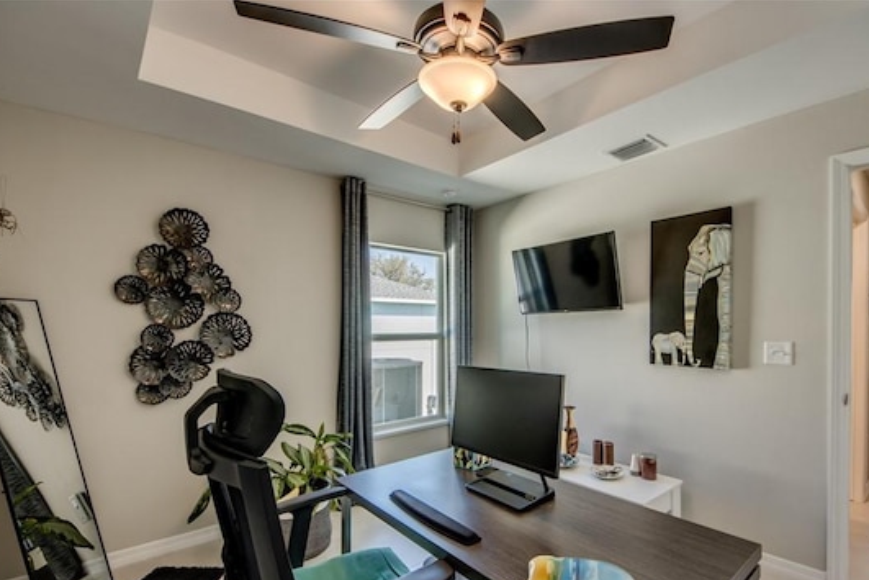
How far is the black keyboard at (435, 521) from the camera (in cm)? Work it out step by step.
Edges: (390, 493), (478, 543)
Physical span ≈ 32.2 cm
Span in pixels = √((478 − 390)² + (543 − 493)²) = 101 px
Focal length ≈ 440 px
Distance = focal length × physical span / span in pixels = 440 × 32.2 / 101 = 140.3 cm
